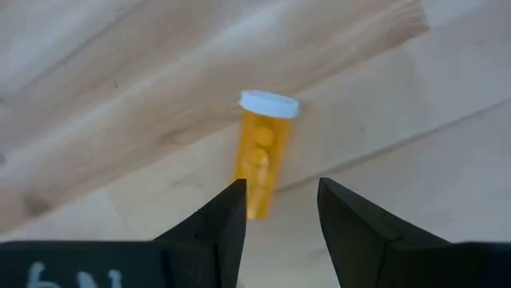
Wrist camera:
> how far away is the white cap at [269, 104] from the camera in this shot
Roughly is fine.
About 5 inches.
